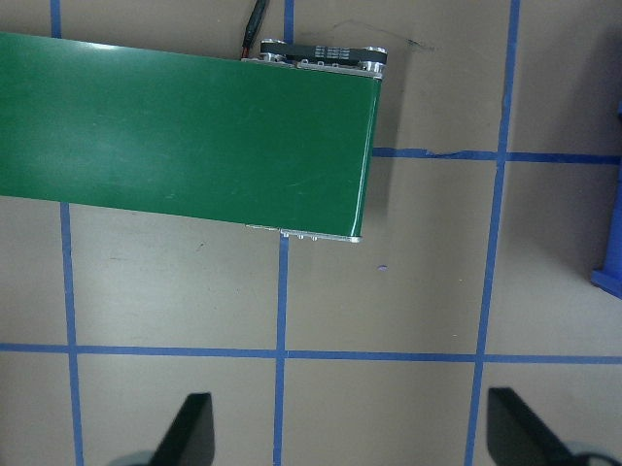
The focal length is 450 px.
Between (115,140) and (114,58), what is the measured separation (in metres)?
0.074

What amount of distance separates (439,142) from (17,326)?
1.740 ft

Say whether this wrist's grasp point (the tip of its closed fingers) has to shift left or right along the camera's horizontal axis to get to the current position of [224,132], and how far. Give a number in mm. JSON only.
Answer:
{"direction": "left", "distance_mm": 97}

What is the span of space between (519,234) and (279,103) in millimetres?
312

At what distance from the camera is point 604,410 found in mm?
559

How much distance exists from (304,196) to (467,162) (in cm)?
19.9

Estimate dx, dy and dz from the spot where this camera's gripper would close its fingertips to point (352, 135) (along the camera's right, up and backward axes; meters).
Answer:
(0.023, 0.149, -0.264)

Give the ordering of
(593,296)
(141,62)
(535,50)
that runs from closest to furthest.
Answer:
(141,62)
(535,50)
(593,296)

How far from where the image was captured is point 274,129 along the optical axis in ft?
1.381

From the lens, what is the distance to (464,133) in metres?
0.496

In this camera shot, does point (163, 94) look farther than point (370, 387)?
No

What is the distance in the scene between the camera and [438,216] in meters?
0.512

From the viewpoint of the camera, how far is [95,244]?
50.8 centimetres

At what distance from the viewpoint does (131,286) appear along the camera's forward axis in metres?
0.518

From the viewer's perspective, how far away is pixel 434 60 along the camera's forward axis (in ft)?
1.583

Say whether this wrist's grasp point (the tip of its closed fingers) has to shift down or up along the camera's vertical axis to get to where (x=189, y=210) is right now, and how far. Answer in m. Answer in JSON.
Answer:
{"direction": "up", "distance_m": 0.079}

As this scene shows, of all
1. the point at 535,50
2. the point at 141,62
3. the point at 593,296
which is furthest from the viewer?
the point at 593,296

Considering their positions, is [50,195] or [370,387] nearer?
[50,195]

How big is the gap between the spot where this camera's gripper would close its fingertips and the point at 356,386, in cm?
40.9

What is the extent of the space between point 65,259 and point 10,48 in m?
0.226

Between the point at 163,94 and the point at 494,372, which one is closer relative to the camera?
the point at 163,94

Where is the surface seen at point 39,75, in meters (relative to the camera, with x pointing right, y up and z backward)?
(-0.256, 0.143, -0.411)

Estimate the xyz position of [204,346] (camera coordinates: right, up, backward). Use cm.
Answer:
(-13.3, -13.8, -53.2)

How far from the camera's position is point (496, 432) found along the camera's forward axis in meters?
0.138

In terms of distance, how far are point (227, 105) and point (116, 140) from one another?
11.0cm

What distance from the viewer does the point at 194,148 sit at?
42.2cm

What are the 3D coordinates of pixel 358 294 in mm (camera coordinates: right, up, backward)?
(48, -76, -526)
